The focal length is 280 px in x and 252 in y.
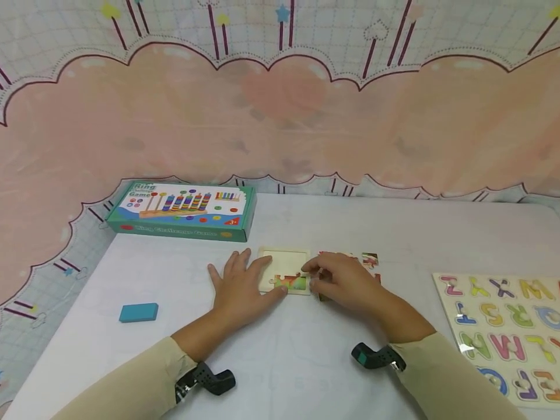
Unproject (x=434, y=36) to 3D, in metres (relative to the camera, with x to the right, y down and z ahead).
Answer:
(0.225, -0.279, 0.413)

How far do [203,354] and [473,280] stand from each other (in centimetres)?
49.7

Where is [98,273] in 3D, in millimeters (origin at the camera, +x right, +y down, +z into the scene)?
(-369, 143, 559)

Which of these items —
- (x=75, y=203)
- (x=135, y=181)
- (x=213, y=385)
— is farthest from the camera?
(x=135, y=181)

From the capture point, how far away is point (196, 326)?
41.6 centimetres

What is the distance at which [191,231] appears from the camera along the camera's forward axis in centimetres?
59.3

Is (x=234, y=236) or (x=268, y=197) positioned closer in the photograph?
(x=234, y=236)

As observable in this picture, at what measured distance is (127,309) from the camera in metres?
0.493

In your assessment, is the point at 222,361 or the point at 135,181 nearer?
the point at 222,361

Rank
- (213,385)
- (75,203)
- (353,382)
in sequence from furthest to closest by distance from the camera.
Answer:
(75,203) > (353,382) > (213,385)

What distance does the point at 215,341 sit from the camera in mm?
415

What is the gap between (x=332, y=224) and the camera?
639mm

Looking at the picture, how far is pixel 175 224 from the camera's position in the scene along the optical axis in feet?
1.937

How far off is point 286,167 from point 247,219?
0.156 m

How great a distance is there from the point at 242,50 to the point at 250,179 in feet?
1.042

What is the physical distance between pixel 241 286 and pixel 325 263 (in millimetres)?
152

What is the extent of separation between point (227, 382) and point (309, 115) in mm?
498

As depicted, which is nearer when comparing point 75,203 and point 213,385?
point 213,385

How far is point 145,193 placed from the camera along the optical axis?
2.138 feet

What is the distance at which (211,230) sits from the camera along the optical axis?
58.8cm

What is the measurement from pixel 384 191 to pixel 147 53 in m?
0.573

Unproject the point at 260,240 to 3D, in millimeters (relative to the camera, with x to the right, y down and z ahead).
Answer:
(-43, 74, 612)

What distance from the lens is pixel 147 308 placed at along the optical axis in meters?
0.495
